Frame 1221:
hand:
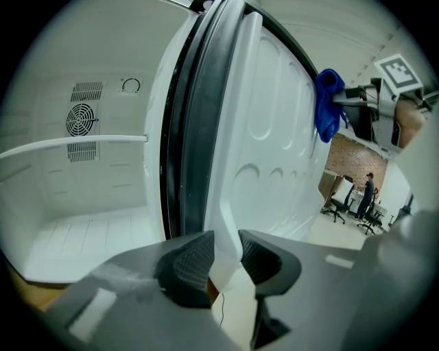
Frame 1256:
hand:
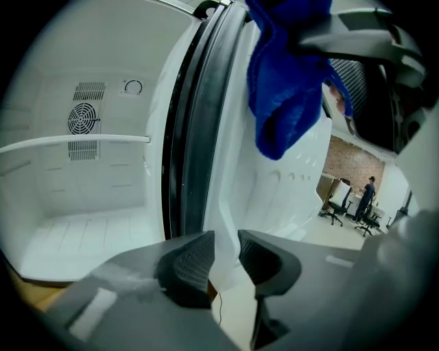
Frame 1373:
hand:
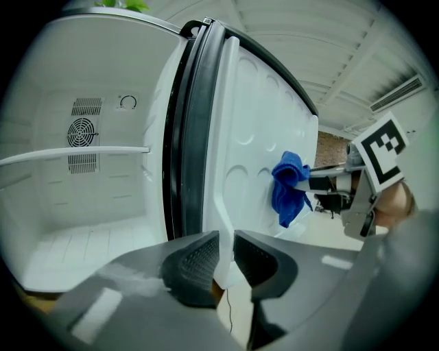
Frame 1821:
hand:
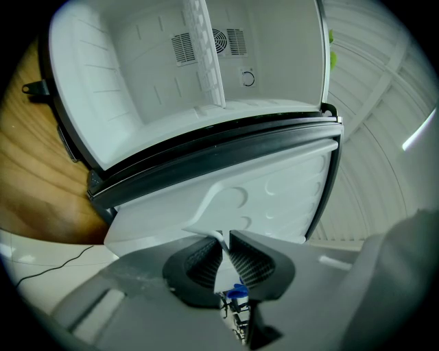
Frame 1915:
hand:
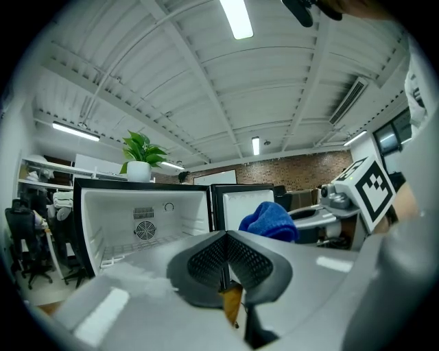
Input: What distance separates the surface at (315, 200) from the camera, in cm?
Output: 208.4 cm.
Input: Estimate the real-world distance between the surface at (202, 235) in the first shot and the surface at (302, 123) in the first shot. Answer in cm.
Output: 22.1 cm.
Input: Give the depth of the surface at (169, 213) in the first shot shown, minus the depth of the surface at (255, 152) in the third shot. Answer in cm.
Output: -5.5 cm.
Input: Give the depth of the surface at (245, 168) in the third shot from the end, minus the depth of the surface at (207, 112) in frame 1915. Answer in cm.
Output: -179.3 cm.
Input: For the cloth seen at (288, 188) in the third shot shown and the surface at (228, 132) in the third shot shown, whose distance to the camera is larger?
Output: The cloth seen at (288, 188) in the third shot shown.
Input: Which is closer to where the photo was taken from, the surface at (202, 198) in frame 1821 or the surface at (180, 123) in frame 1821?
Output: The surface at (202, 198) in frame 1821.
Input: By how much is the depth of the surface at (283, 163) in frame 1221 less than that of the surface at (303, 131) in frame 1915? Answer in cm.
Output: 224.1 cm.
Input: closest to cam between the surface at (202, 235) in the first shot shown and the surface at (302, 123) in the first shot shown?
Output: The surface at (202, 235) in the first shot shown.
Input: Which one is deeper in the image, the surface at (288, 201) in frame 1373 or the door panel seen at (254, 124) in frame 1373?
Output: The surface at (288, 201) in frame 1373.
